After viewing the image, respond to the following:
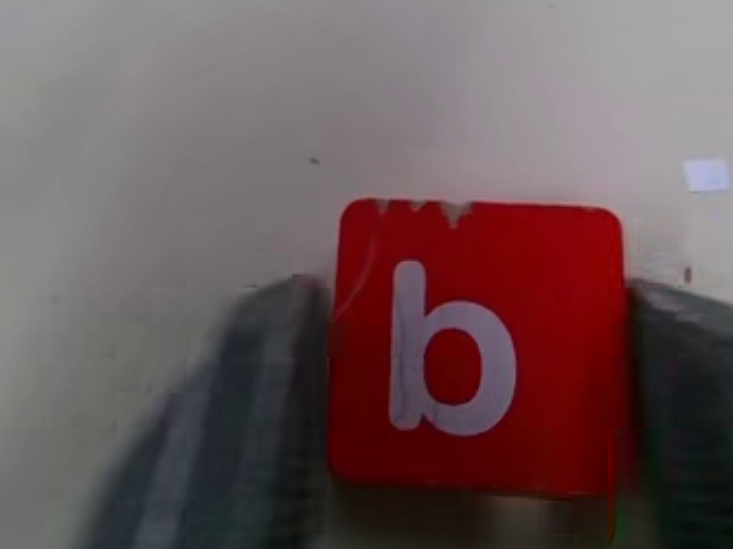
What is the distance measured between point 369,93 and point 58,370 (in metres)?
0.054

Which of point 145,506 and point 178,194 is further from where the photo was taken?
point 178,194

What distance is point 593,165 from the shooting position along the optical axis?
0.112 m

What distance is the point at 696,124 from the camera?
11.5 centimetres

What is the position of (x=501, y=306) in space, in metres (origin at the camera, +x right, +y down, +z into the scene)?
(0.014, 0.003, 0.094)

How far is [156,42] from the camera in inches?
4.77

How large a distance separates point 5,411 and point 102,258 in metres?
0.022

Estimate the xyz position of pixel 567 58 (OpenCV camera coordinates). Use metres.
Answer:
(0.027, -0.030, 0.119)

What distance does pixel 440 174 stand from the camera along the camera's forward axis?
0.111 meters

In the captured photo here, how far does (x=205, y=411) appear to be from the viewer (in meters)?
0.076

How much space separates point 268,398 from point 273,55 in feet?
0.194

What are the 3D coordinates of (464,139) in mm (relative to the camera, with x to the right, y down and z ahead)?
(13, -18, 114)

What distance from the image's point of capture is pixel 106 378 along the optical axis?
102mm

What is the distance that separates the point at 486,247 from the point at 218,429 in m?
0.038

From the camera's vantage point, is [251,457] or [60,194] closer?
[251,457]

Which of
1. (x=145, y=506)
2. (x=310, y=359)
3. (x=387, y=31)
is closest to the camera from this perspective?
(x=145, y=506)

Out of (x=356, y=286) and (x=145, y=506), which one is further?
(x=356, y=286)

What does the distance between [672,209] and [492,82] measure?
0.029 metres

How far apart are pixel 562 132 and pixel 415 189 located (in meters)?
0.021

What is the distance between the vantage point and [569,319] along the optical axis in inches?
3.69

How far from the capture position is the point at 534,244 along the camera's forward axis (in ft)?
0.316

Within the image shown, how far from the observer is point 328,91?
0.117 m

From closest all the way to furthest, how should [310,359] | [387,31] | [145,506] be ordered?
[145,506] → [310,359] → [387,31]
